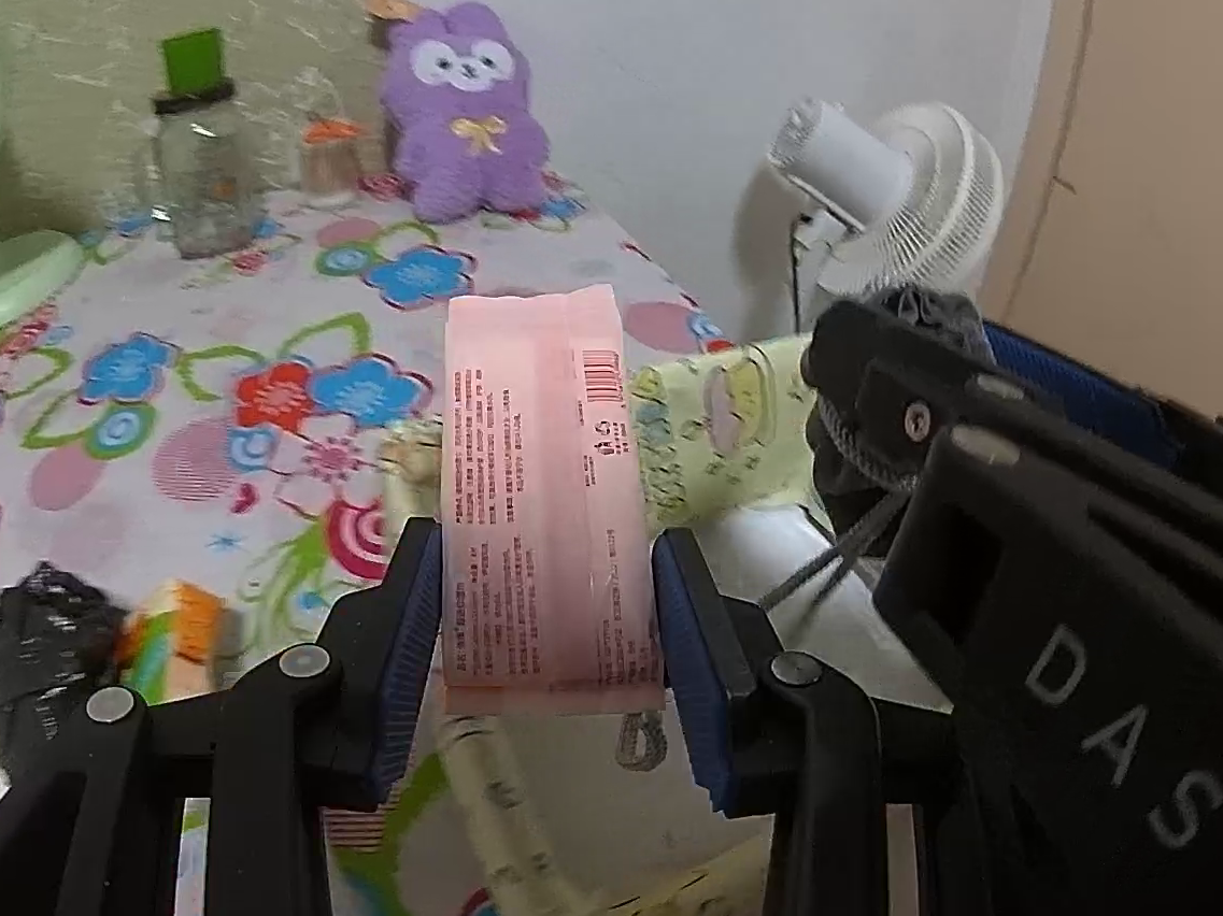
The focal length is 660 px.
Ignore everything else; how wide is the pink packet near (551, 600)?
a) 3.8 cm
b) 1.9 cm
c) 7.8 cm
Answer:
a) 3.8 cm
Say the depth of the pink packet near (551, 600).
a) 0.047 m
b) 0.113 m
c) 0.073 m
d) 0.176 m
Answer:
b) 0.113 m
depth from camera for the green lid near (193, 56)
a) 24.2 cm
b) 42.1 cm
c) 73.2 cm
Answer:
b) 42.1 cm
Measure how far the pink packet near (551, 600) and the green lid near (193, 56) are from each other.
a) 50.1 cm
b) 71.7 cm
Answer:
a) 50.1 cm
